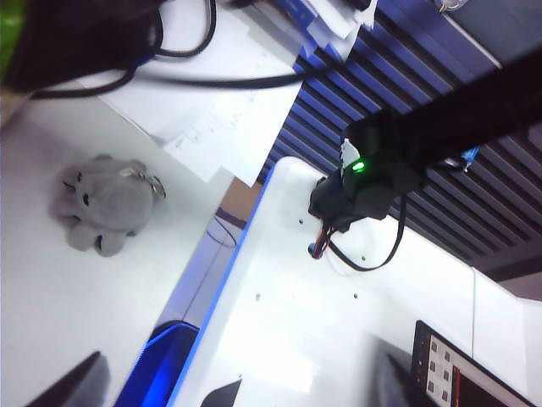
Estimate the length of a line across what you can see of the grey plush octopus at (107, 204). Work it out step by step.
Real size ≈ 8.7 cm
Opposite edges: (70, 167), (136, 233)
Size in the image = √((136 − 70)² + (233 − 167)²) = 93 px
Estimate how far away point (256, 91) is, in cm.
49.9
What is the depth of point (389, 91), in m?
0.952
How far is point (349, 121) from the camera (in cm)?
108.0
